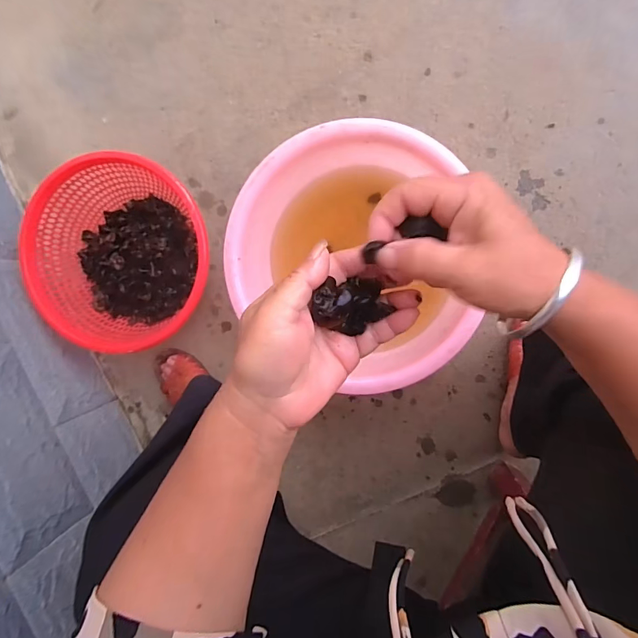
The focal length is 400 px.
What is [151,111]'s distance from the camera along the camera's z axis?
0.71 m

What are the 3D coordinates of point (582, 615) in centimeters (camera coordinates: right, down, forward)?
(13.0, 14.5, 19.3)

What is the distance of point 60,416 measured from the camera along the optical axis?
65.2 centimetres

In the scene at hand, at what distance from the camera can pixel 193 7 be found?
2.216 feet

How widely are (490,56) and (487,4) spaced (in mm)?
78

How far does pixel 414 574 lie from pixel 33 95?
106.1 cm

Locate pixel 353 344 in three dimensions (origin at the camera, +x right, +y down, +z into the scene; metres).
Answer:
(0.025, 0.017, 0.275)

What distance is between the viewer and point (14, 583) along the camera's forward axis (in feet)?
1.68

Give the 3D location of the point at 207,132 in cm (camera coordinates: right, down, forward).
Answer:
(-18.4, -31.6, 69.2)

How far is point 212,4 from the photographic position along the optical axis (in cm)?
67.0

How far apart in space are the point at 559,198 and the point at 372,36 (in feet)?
1.29

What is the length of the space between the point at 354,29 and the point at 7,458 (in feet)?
2.58

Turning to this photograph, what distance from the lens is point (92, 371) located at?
0.74 meters

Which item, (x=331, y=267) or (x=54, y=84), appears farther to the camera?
(x=54, y=84)

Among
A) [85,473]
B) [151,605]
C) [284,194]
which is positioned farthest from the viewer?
[85,473]

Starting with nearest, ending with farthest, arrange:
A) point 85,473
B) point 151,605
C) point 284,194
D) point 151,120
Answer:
point 151,605 < point 284,194 < point 85,473 < point 151,120

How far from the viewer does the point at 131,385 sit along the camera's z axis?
30.80 inches

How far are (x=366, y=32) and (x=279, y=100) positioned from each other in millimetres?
174

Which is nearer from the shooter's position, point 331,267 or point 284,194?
point 331,267

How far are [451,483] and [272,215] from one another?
1.739 feet

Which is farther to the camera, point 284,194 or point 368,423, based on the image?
point 368,423

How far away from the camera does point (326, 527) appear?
0.74m

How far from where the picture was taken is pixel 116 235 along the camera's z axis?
0.69 meters
